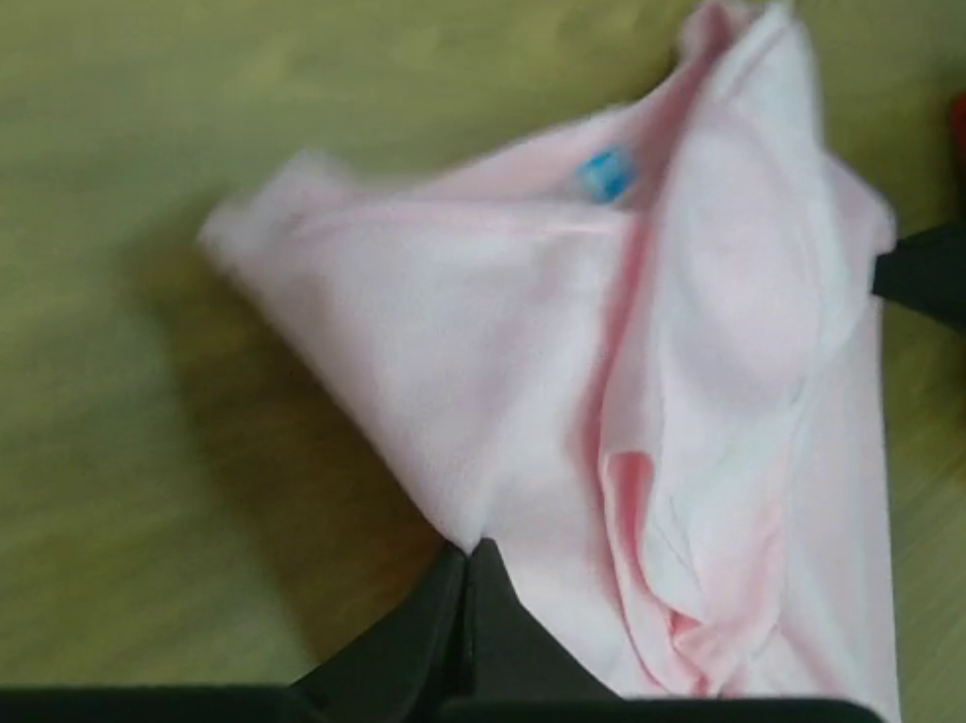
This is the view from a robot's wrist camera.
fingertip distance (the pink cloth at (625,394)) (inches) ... 2.9
